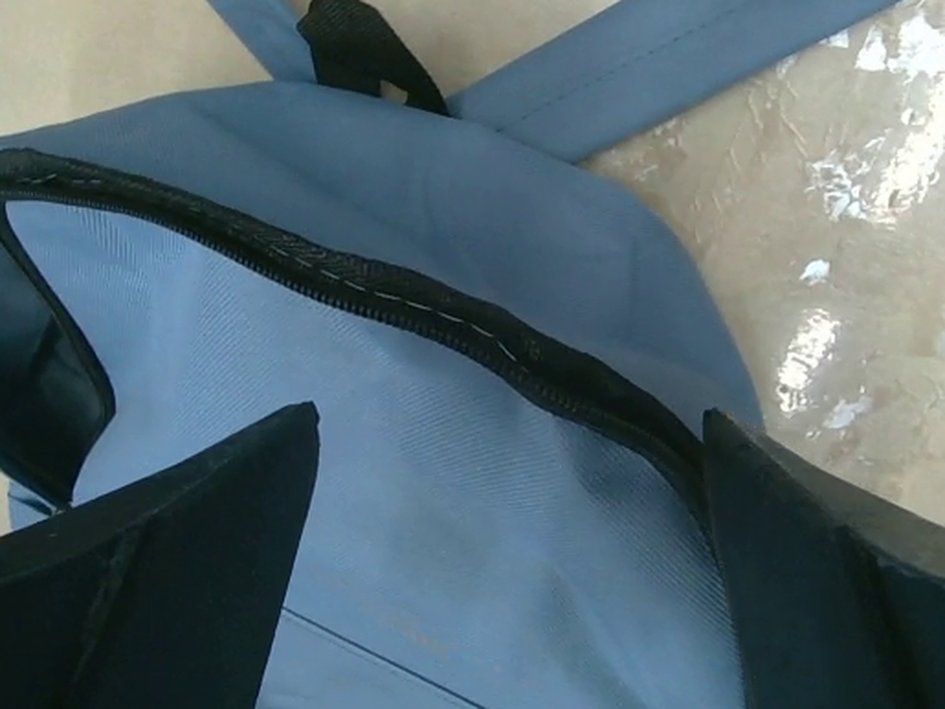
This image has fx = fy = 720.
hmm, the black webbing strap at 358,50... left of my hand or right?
left
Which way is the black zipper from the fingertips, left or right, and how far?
right 1.0 cm
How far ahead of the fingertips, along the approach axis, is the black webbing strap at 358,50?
14.8 cm
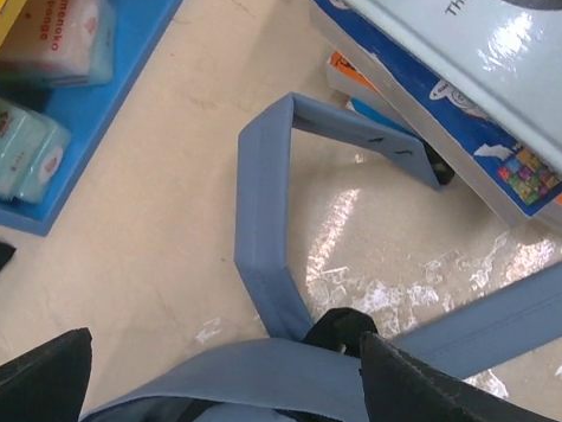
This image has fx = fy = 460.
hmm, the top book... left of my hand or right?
right
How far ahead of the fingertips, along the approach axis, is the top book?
14.4 cm
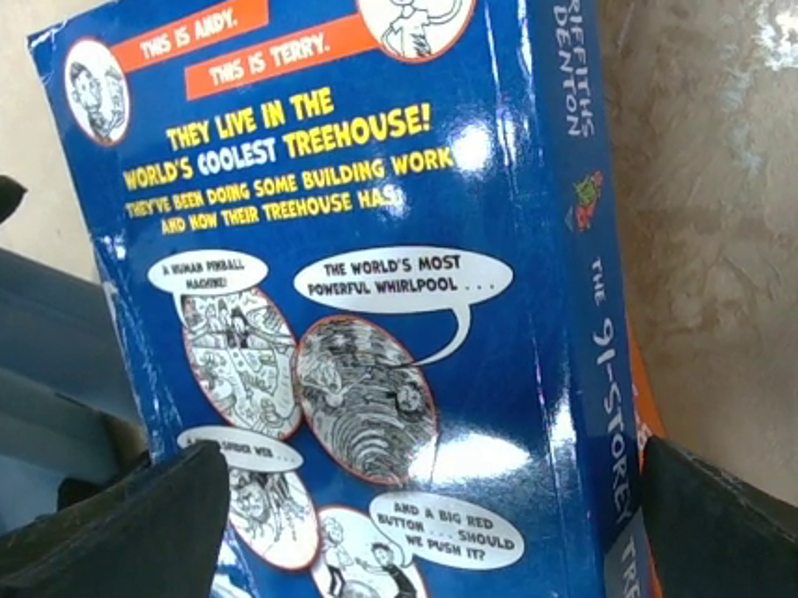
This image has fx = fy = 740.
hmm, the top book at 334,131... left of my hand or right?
left
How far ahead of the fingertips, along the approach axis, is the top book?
3.6 cm
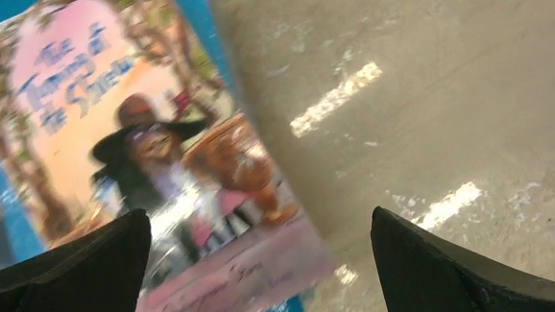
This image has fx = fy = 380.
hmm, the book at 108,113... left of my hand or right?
left
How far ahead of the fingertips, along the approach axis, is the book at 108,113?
6.4 cm
